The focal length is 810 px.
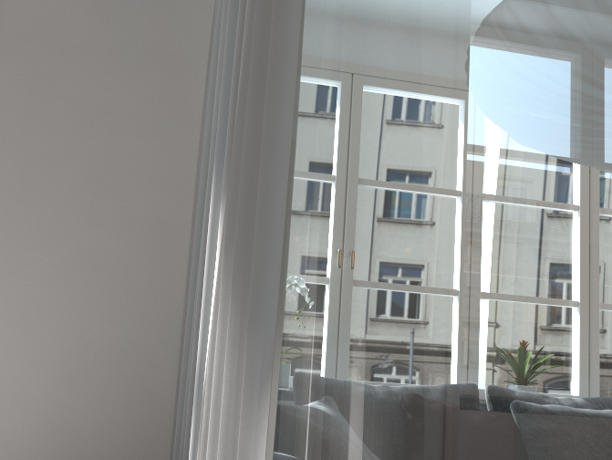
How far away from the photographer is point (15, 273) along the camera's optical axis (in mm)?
2810

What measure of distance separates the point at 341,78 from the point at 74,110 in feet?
6.38

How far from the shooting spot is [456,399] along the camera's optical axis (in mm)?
672

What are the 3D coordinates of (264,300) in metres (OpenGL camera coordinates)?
(-0.06, -0.10, -1.16)

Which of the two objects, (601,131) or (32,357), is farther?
(32,357)

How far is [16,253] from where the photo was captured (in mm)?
2826

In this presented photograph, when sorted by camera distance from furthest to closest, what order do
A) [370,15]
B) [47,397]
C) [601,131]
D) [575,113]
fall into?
[47,397], [370,15], [575,113], [601,131]

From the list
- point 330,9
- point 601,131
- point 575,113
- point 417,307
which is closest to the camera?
point 601,131

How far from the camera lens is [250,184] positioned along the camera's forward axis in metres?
1.22

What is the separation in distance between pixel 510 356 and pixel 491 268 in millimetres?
80

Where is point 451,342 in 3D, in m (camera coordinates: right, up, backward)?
(0.13, -0.10, -0.70)

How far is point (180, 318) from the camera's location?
9.50 feet

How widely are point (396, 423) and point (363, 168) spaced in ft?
1.22

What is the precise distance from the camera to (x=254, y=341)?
115cm

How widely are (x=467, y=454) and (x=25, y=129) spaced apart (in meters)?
2.60

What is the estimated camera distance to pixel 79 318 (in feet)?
9.27

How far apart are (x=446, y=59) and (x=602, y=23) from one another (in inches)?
11.2

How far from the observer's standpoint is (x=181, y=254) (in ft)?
9.66

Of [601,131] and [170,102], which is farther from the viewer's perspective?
[170,102]

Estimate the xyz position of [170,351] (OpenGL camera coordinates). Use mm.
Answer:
(-484, -434, -2865)

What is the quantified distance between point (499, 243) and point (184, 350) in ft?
6.01

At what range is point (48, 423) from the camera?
2.73 m
